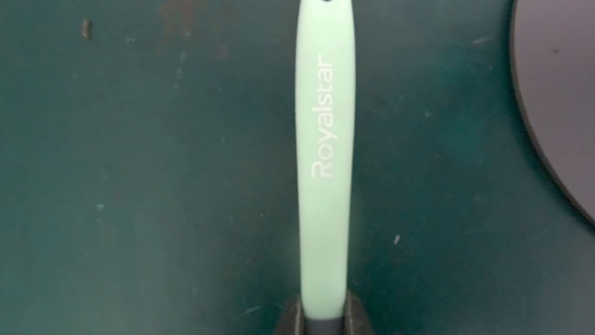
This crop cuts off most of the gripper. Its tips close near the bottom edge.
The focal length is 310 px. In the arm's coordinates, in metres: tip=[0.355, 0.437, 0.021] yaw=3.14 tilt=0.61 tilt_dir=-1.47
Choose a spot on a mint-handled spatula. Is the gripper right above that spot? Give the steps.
Mint-handled spatula: pixel (325, 22)
Where the gripper would land: (319, 312)
Error right in the image ≈ 0.003 m
Error up in the image ≈ 0.076 m
Image right, in the arm's axes = (cos(yaw), sin(yaw)) = (cos(3.14), sin(3.14)) = (-1.000, 0.002)
Image up, in the arm's axes = (-sin(yaw), cos(yaw)) = (-0.002, -1.000)
Move = error right · image right + error up · image up = 0.003 · (-1.000, 0.002) + 0.076 · (-0.002, -1.000) = (-0.003, -0.076) m
Goal = tip + move = (0.355, 0.437) + (-0.003, -0.076) = (0.352, 0.361) m
Distance to move = √((-0.003)² + (-0.076)²) = 0.076 m
Lined up (within 0.02 m)? 0.076 ≥ 0.02, so no
